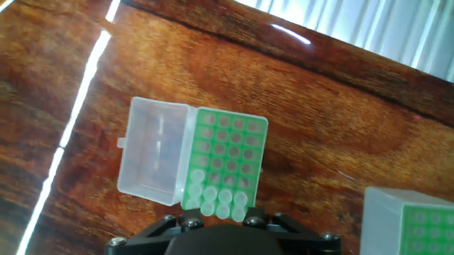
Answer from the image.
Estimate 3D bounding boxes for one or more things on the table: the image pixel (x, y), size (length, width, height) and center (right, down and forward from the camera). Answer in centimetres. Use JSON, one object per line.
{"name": "green pipette tip box", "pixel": [208, 159], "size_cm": [21.5, 13.1, 14.2], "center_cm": [-6.5, 3.5, 44.4]}

